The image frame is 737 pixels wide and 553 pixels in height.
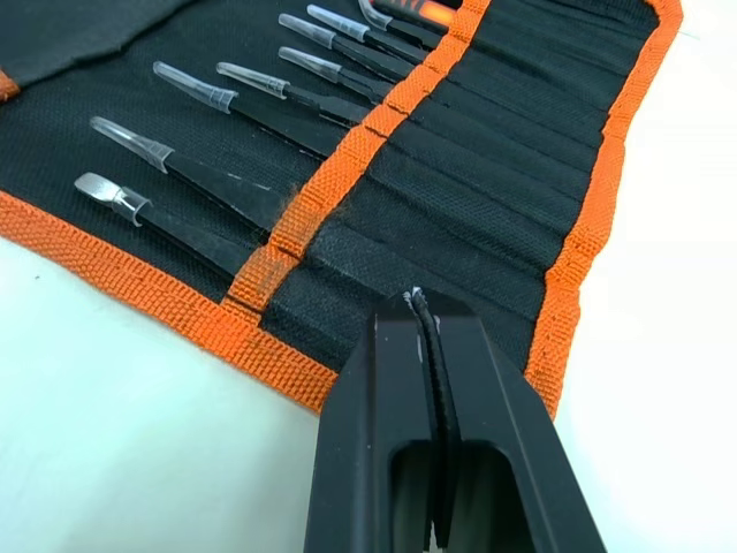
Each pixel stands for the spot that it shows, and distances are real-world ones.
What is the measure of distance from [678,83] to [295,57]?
149 millimetres

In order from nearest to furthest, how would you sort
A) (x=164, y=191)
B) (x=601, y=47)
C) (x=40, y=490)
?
(x=40, y=490) < (x=164, y=191) < (x=601, y=47)

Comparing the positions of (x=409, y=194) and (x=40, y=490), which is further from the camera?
(x=409, y=194)

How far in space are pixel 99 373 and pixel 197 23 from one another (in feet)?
0.39

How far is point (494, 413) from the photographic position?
0.06m

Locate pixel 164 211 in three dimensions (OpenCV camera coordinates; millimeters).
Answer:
(-50, -15, 110)

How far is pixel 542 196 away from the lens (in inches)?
5.20

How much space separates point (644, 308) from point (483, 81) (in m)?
0.10

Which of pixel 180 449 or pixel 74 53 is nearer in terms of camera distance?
pixel 180 449

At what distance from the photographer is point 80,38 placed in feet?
0.45

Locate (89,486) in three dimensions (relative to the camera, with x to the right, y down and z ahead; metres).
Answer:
(-0.053, 0.040, 0.084)

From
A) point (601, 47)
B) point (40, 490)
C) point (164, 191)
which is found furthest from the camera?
point (601, 47)

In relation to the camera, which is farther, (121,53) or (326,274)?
(121,53)

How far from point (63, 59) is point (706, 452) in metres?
0.20

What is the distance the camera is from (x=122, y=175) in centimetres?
11.5

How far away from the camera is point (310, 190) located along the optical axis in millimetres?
119

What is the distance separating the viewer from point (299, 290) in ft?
0.34

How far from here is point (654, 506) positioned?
0.10m

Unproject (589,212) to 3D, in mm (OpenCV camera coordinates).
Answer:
(65, -18, 132)

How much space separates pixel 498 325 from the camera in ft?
0.36

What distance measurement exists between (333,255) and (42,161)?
0.257 ft

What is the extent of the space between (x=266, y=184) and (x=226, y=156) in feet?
0.05

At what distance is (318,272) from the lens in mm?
109
